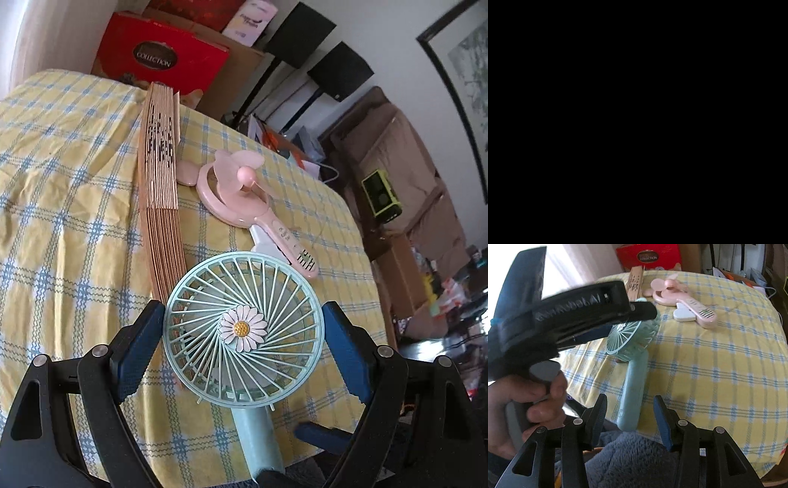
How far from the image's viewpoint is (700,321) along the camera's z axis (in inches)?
6.99

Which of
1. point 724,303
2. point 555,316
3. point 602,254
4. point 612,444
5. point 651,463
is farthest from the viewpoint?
point 602,254

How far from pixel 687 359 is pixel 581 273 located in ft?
1.60

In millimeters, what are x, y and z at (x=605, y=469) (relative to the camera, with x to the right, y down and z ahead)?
(-38, 130, 119)

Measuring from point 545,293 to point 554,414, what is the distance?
0.54m

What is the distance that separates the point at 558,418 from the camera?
0.10 m

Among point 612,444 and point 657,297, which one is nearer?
point 612,444

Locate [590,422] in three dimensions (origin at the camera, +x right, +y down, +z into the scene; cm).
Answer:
(-3.1, 3.8, 7.7)

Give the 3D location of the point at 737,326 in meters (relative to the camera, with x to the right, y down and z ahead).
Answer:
(0.172, -0.066, 0.167)

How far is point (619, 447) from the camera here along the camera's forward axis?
0.14m

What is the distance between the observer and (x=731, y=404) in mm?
122

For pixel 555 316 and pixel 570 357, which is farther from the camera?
pixel 570 357

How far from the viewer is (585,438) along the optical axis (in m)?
0.07

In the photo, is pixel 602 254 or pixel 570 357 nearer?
pixel 570 357

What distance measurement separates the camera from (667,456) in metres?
0.12

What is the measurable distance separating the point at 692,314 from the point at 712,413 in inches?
5.95

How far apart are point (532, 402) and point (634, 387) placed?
10.4 cm

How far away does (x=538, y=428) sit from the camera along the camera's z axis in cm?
6.1

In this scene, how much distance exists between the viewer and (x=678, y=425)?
0.08m

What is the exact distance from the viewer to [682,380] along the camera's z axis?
155 mm

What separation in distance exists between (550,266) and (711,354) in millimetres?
575

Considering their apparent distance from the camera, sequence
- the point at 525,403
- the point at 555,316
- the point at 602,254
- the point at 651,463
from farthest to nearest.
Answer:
1. the point at 602,254
2. the point at 651,463
3. the point at 525,403
4. the point at 555,316

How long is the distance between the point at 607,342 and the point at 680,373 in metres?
0.10
